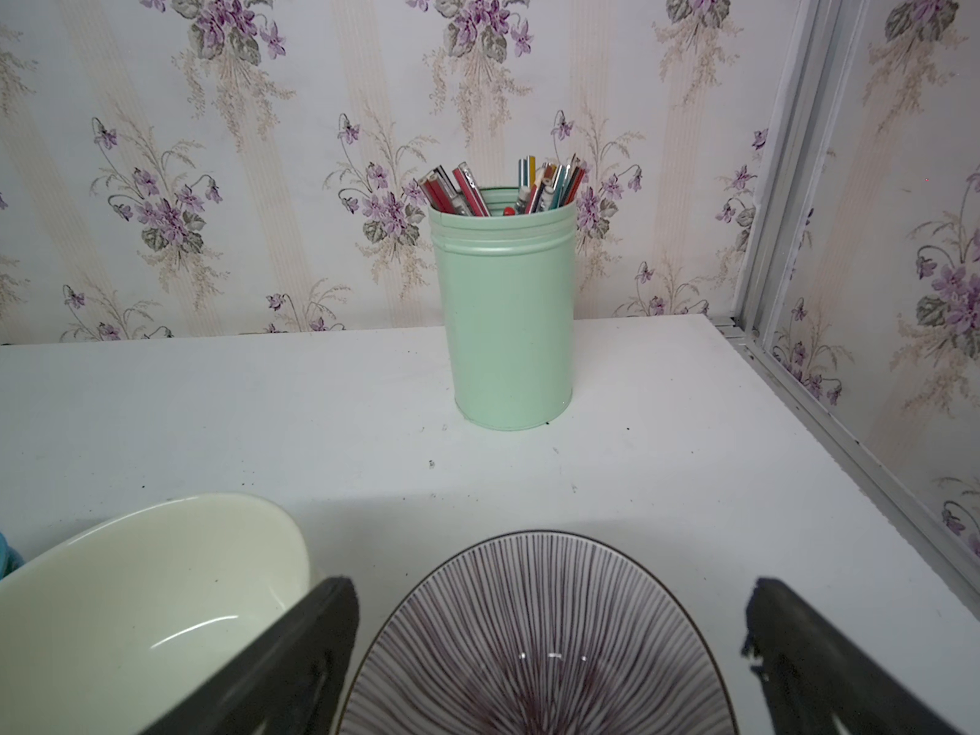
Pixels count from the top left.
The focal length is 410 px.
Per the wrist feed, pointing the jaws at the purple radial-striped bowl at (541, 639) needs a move down.
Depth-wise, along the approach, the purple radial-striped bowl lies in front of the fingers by 41 millimetres.
